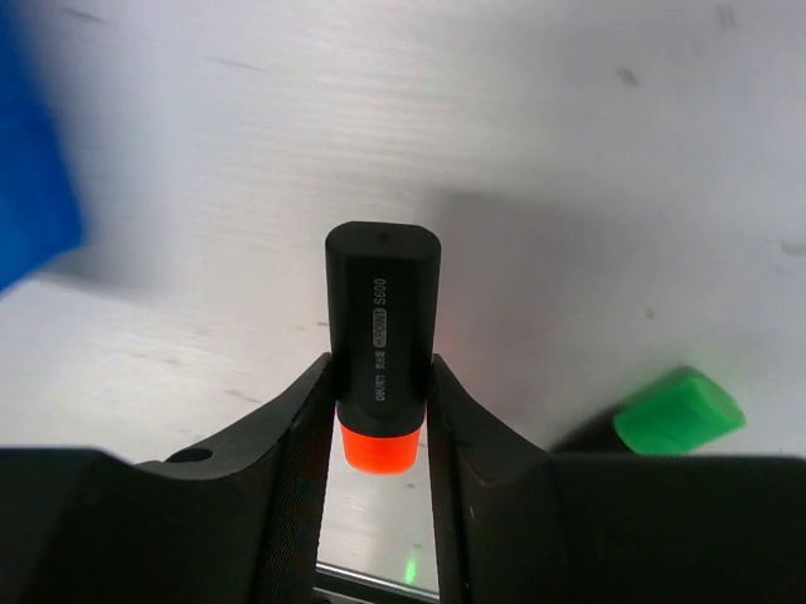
Prompt: What's the black orange-capped highlighter at pixel (382, 308)'s width?
Response: Around 0.025 meters, I'd say.

Prompt: The green-capped highlighter at pixel (678, 412) — depth?
Response: The green-capped highlighter at pixel (678, 412) sits about 0.166 meters away.

